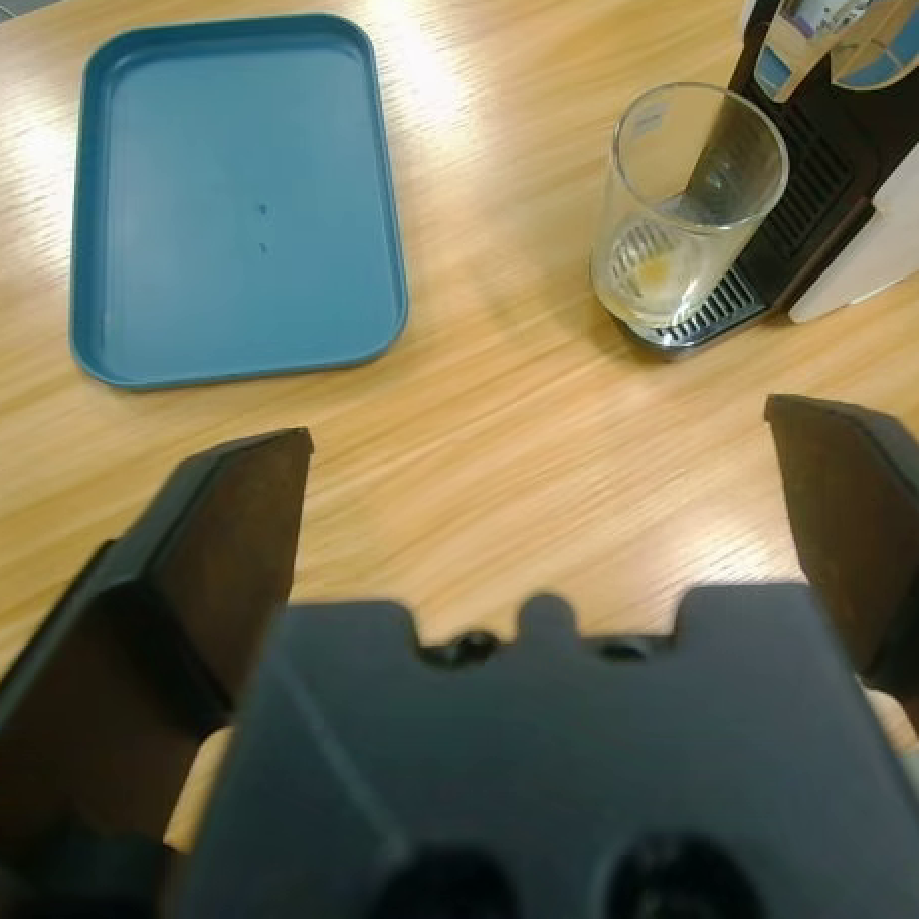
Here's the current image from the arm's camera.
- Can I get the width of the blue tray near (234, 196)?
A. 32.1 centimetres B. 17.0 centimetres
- B
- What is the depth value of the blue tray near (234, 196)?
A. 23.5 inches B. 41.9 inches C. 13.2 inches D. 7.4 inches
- C
